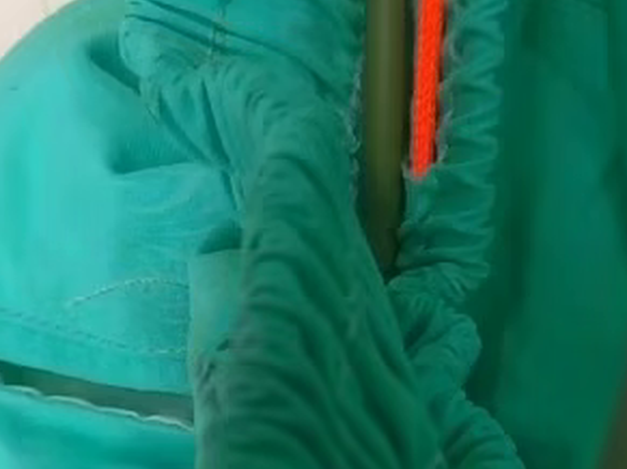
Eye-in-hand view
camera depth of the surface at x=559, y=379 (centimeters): 13.0
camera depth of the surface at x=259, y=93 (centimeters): 9.1
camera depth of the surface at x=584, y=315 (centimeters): 13.3
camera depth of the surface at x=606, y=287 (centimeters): 13.4
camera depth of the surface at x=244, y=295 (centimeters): 7.8
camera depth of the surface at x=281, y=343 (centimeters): 7.6
